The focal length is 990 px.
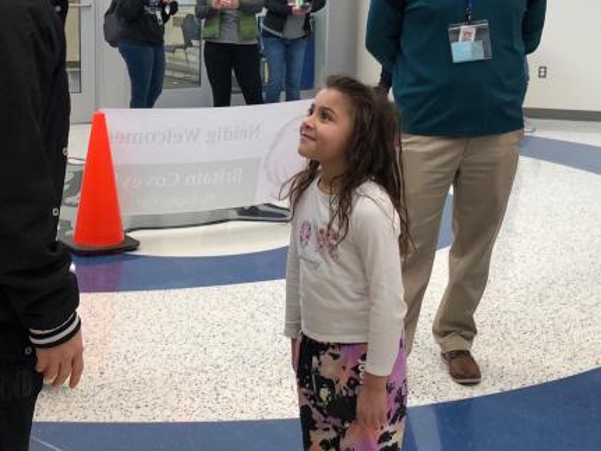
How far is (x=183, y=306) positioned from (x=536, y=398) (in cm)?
157

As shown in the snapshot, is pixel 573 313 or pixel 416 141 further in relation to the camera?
pixel 573 313

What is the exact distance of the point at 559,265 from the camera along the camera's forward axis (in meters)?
5.30

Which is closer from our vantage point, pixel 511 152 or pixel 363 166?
pixel 363 166

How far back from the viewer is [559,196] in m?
6.89

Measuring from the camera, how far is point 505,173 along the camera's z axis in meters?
3.62

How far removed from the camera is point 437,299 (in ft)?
15.5

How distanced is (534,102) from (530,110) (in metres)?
0.11

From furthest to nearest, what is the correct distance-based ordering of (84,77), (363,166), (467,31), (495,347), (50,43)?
(84,77) > (495,347) > (467,31) > (363,166) > (50,43)

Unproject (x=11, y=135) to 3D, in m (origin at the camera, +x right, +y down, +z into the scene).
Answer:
(-0.44, -0.14, 1.48)

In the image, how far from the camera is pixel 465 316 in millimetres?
3787

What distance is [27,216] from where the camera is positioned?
1510mm

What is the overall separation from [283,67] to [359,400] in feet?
22.3

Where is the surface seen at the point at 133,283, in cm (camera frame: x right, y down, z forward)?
(-81, 28, 472)

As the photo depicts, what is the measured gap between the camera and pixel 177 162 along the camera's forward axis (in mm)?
5392

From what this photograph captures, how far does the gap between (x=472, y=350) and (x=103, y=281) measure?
5.79 feet

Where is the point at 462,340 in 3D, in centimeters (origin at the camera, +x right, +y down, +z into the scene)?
(60, 43, 383)

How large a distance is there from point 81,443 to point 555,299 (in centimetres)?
251

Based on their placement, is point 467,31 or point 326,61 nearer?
point 467,31

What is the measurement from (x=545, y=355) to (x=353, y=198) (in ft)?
7.08

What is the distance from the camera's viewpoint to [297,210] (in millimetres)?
2287

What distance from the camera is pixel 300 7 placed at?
842cm

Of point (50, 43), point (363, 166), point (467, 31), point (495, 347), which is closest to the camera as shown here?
point (50, 43)
